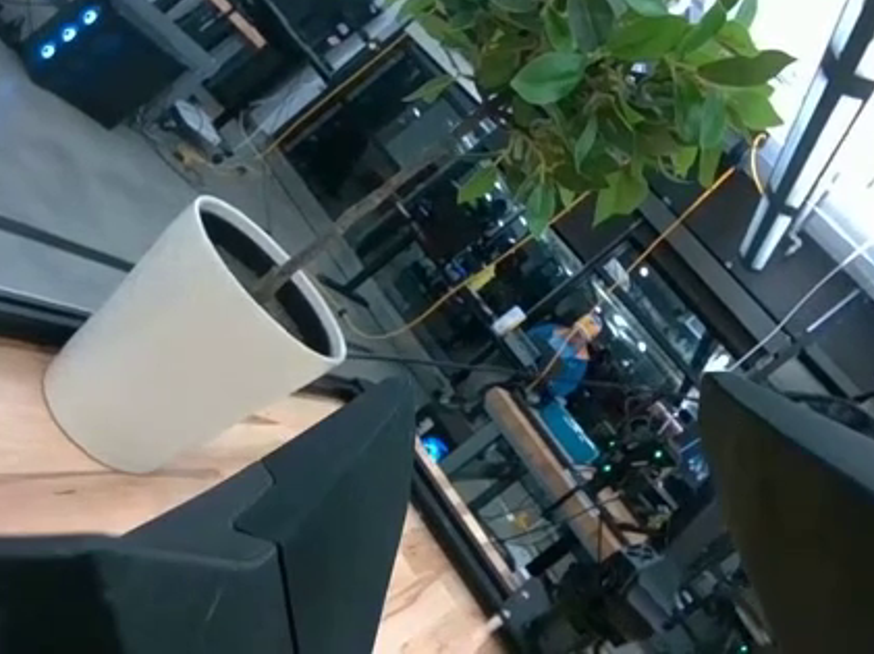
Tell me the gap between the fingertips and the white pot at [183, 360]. 32.4 cm.
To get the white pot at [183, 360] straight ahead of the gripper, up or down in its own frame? Down.
